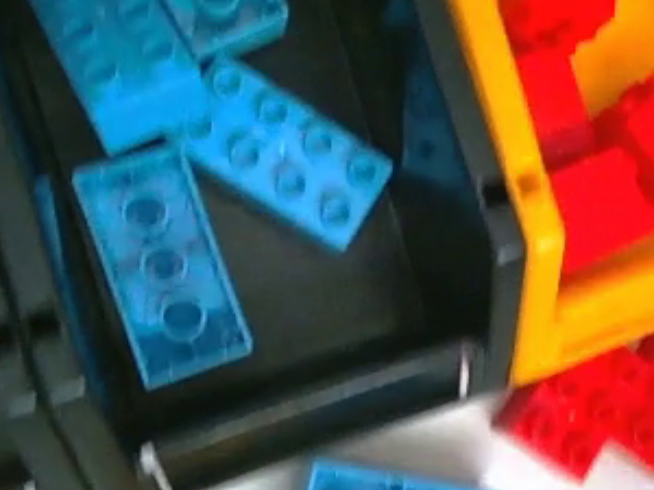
Prompt: With columns numbered from the right edge, is the column shift that would bring the small blue brick seen at x=171, y=284 to the centre negative or positive? Answer in JSON.
Response: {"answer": "negative"}

Prompt: Would pulling the small blue brick seen at x=171, y=284 to the right bring it closer to the centre of the photo? Answer in JSON.
Response: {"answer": "yes"}

